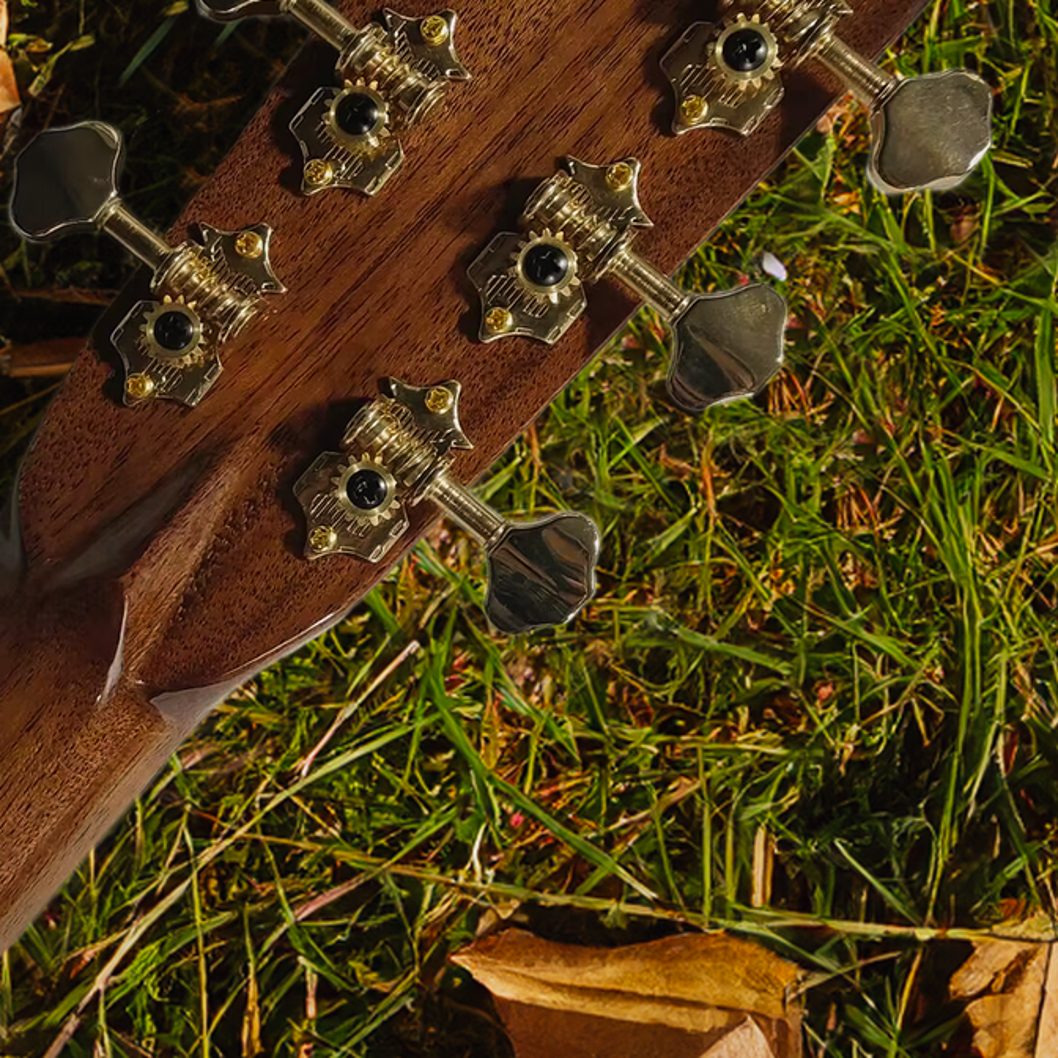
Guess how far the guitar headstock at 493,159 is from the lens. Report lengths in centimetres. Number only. 45.4
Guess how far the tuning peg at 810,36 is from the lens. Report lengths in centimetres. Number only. 44.3
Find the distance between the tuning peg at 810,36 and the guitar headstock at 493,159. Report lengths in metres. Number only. 0.053
